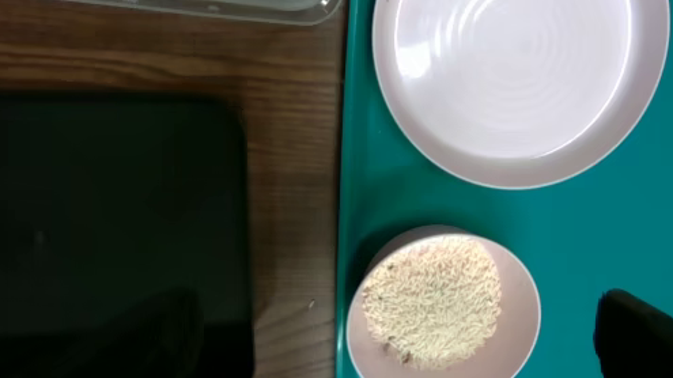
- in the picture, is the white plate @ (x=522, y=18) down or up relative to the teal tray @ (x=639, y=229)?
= up
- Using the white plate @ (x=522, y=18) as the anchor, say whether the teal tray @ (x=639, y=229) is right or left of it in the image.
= right
